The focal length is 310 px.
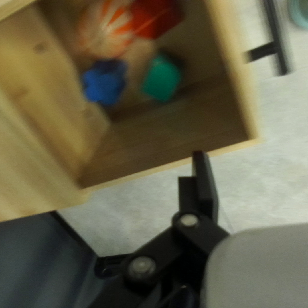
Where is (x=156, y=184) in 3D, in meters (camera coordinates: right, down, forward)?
(0.005, 0.049, 0.491)

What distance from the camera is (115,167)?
29.0 centimetres

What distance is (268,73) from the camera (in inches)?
13.21

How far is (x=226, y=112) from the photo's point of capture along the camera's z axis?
0.881 feet

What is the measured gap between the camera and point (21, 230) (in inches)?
25.52

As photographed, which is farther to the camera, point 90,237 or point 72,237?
point 72,237

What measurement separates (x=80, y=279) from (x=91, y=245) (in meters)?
0.154

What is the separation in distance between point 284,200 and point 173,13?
0.315m

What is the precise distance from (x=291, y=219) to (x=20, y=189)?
1.296 ft

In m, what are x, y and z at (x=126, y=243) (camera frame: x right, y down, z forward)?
(-0.053, 0.180, 0.620)

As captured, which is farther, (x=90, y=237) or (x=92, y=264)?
(x=92, y=264)

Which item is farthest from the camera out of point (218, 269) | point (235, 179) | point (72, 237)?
point (72, 237)

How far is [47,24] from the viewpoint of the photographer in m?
0.313

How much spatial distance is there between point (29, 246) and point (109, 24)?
20.60 inches

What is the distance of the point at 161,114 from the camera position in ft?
1.084

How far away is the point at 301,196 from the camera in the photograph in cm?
44.1

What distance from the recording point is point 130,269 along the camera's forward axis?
0.097 meters
